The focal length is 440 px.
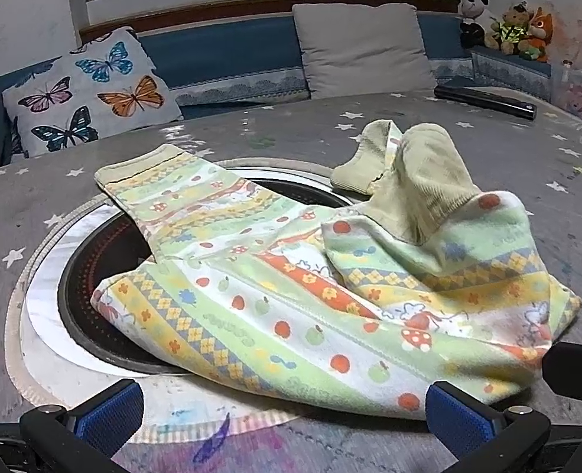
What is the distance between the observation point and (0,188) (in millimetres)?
484

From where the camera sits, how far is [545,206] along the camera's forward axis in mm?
354

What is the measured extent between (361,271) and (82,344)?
178mm

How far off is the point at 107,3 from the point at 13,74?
85.1 centimetres

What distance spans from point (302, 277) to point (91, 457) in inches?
7.19

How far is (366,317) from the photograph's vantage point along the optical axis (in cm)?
20.4

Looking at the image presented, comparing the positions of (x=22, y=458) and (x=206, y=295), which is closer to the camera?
(x=22, y=458)

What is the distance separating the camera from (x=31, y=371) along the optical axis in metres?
0.227

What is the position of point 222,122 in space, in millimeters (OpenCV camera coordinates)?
(-93, -157, 586)

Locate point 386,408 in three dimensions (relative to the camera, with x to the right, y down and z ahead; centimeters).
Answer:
(4.2, 7.4, 17.8)

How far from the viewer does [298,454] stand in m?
0.180

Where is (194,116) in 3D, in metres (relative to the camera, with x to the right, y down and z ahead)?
(-0.397, -0.502, 1.745)

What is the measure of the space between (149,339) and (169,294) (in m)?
0.028

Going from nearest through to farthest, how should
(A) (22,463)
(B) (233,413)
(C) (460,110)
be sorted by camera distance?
(A) (22,463) < (B) (233,413) < (C) (460,110)

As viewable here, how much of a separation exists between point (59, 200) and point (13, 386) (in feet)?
0.855

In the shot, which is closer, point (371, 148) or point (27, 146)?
point (371, 148)

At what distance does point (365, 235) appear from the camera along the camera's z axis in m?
0.256

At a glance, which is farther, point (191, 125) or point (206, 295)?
point (191, 125)

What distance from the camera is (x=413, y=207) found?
0.786 feet

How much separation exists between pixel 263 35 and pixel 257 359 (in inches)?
74.00

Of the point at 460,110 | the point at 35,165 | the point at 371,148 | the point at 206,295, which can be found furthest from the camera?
the point at 460,110

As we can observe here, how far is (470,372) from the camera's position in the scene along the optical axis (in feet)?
0.572

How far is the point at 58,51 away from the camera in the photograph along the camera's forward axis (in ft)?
5.605
